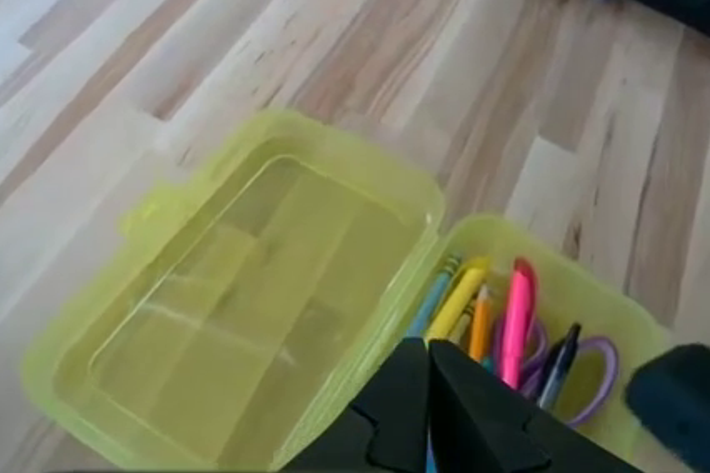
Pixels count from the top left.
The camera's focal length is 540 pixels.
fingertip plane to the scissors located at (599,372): 0.194 m
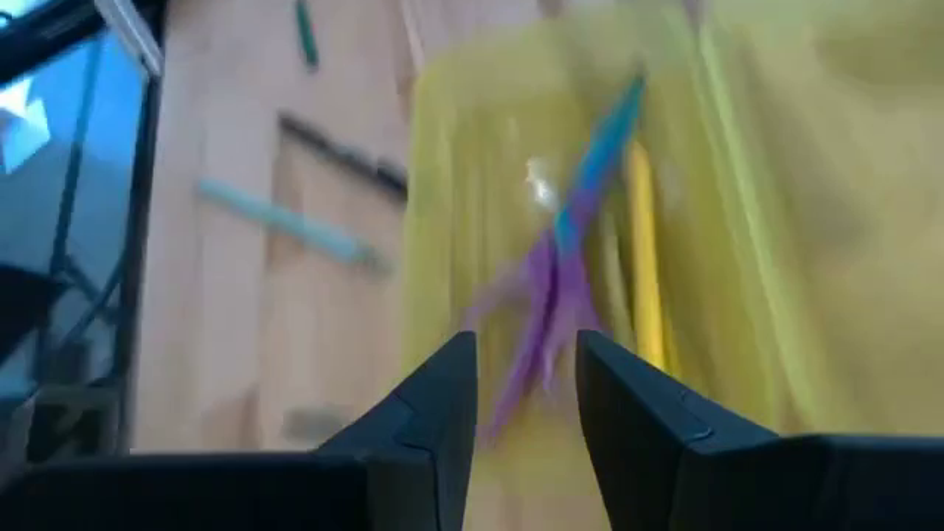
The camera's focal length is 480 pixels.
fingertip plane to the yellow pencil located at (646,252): 0.108 m
